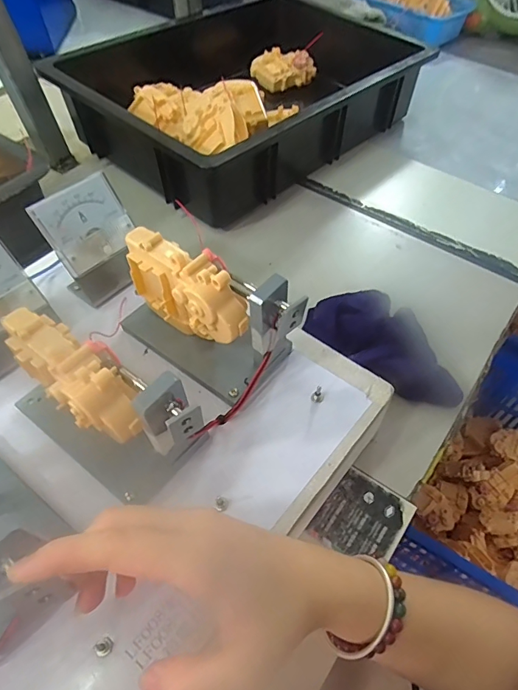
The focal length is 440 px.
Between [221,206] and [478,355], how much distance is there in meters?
0.323

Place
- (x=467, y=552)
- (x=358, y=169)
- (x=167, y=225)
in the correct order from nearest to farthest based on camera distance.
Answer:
(x=167, y=225), (x=358, y=169), (x=467, y=552)

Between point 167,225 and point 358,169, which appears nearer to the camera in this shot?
point 167,225

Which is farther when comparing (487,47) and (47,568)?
(487,47)

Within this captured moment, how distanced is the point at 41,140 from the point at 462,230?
569 mm

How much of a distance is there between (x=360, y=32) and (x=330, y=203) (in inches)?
13.54

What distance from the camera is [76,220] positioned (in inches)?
13.92

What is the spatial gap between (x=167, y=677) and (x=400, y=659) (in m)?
0.174

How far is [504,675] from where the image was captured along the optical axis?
0.255 metres

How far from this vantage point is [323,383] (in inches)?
13.02

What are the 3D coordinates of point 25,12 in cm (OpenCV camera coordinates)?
(-36.1, -51.4, 76.3)

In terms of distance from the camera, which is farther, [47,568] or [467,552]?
[467,552]

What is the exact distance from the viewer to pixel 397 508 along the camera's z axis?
13.24 inches

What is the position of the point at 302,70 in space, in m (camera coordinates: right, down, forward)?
(0.072, -0.433, 0.738)

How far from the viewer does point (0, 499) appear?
274mm

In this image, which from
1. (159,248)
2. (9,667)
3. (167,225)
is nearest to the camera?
(9,667)

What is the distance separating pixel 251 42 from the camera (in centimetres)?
81.1

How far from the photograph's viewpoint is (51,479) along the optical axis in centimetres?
29.1

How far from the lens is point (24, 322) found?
0.864 ft

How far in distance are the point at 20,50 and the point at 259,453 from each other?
540 mm

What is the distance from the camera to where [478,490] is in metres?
0.862

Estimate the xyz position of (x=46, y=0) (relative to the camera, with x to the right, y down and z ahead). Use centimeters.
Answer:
(-34.6, -56.1, 80.5)

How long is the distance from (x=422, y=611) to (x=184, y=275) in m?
0.276
